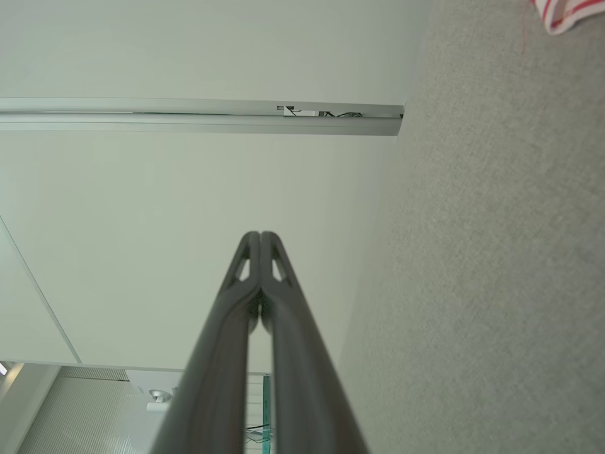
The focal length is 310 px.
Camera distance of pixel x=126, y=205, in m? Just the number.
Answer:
0.761
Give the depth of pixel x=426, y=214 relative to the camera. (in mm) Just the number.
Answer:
300
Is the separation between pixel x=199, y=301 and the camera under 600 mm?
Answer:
no
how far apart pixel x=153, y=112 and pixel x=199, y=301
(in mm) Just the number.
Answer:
595
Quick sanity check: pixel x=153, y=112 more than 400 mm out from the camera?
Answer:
yes
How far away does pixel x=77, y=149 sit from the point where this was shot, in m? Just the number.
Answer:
0.668
